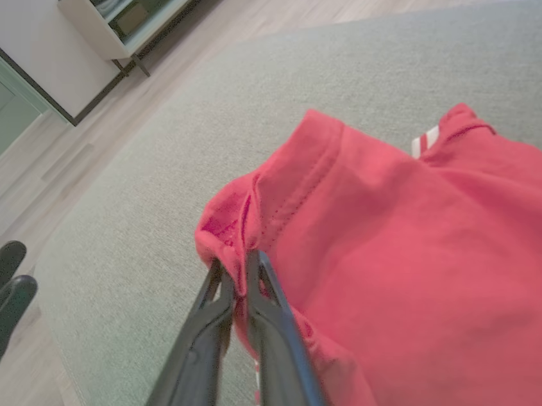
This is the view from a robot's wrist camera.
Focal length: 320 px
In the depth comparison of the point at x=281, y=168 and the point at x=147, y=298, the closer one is the point at x=281, y=168.
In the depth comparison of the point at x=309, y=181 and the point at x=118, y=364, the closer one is the point at x=309, y=181.
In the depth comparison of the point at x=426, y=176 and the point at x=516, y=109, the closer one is the point at x=426, y=176.
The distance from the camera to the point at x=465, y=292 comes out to 5.1 in.
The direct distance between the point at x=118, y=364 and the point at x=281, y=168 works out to 8.1 in.
